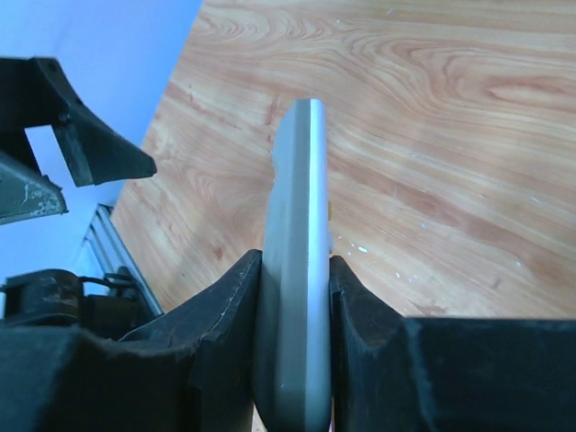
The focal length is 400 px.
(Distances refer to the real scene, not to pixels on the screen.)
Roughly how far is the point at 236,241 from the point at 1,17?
1.606ft

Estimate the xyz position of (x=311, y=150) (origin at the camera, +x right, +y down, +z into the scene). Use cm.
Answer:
(0.9, -2.4, 14.5)

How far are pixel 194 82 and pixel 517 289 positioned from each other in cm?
53.4

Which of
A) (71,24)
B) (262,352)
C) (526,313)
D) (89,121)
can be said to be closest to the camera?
(262,352)

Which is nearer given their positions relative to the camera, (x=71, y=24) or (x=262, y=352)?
(x=262, y=352)

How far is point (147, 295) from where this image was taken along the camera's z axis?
0.553 meters

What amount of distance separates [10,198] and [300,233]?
0.184m

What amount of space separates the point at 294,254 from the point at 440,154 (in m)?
0.209

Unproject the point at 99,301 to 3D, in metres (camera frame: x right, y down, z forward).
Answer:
(-0.237, 0.108, 0.511)

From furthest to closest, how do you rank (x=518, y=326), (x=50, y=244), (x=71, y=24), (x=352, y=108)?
(x=50, y=244), (x=71, y=24), (x=352, y=108), (x=518, y=326)

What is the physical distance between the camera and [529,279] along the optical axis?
8.75 inches

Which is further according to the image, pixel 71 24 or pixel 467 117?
pixel 71 24

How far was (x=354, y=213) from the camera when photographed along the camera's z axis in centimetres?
32.8

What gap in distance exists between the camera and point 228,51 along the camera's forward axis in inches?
21.80

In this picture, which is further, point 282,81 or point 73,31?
point 73,31

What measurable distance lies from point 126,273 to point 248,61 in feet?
1.175

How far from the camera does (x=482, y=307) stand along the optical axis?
0.781 ft

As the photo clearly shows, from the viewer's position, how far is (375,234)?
0.308m

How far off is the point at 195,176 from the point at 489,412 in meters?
0.531

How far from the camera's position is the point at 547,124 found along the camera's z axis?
9.20 inches

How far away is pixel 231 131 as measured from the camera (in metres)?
0.499

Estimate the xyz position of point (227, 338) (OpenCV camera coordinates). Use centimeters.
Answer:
(-1.2, 2.4, 7.9)

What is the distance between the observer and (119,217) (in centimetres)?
69.4
